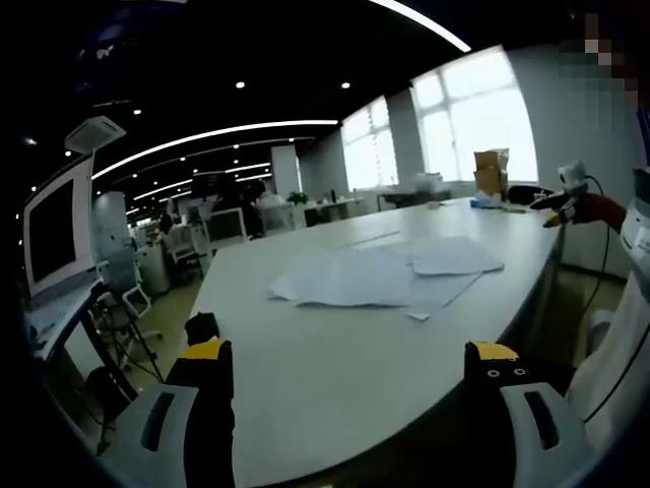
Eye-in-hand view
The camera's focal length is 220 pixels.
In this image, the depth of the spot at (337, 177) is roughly 5.5 metres.
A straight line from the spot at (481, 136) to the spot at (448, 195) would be 1.0 metres long.
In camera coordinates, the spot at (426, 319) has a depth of 0.3 metres.
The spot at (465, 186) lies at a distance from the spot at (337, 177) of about 3.7 metres.
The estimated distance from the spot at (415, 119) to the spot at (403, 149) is 0.6 metres.
